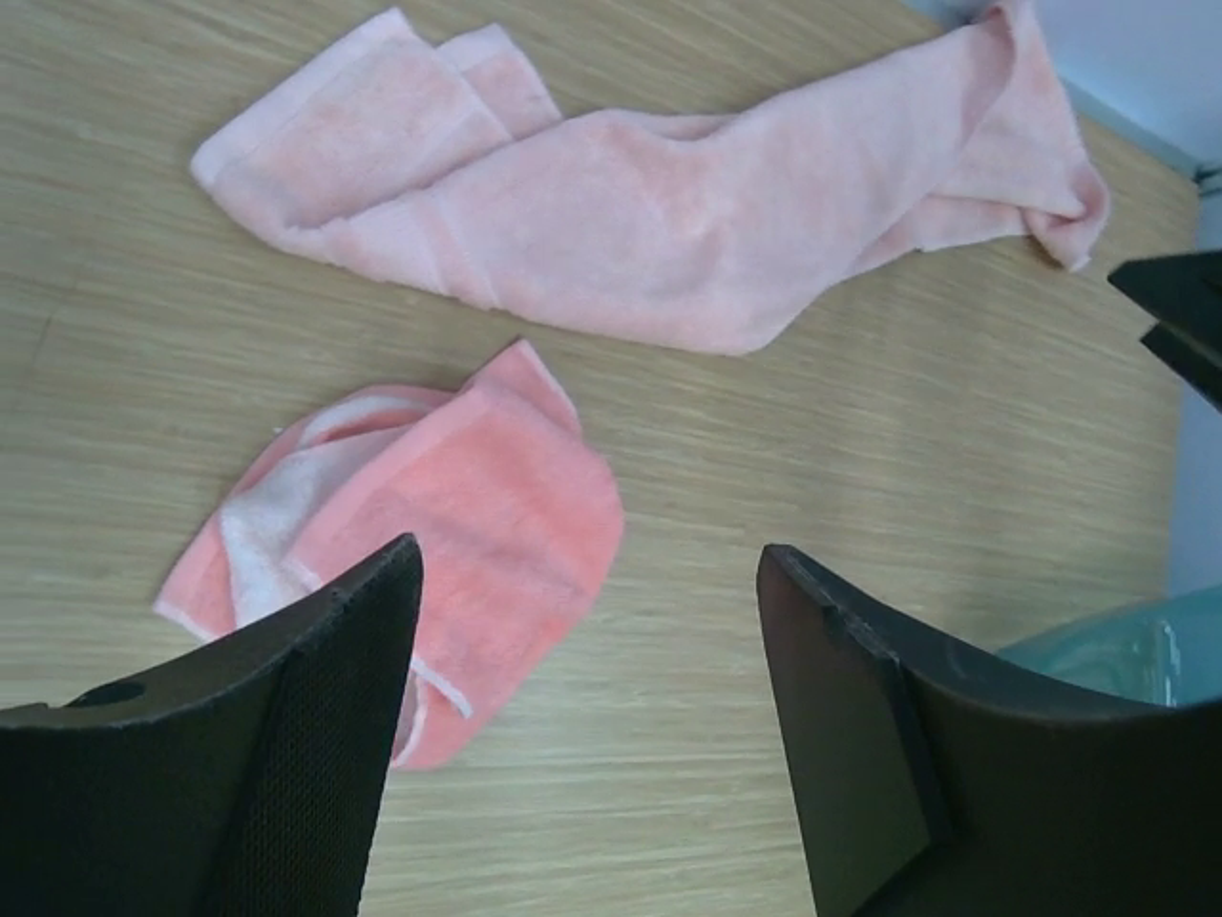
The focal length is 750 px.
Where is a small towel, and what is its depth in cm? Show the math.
Position in the image: (485, 469)
Endpoints: (287, 428), (541, 656)
Span in the image = √((541 − 287)² + (656 − 428)²) = 341 px
Actual span ≈ 17.8 cm
Depth = focal length × actual span / span in the image = 750 × 17.8 / 341 = 39.1 cm
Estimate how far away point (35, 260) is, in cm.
32.6
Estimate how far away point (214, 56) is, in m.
0.36
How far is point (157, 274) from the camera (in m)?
0.35
